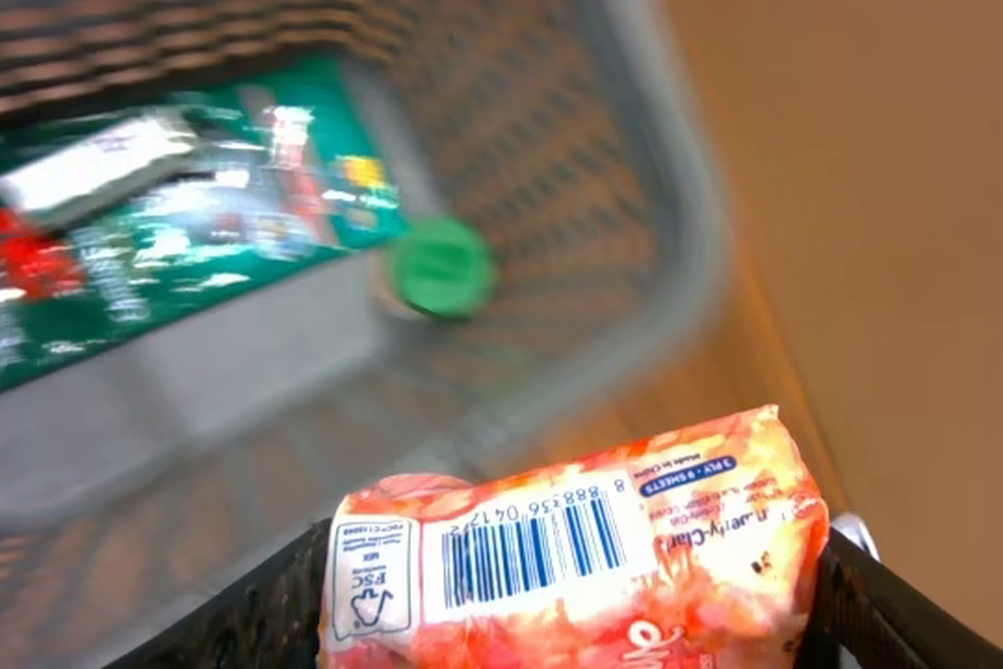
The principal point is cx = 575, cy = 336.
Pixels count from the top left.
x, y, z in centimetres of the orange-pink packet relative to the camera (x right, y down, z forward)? (0.6, 3.0, 8.1)
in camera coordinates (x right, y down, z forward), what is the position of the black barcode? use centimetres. (-0.9, 3.0, 8.2)
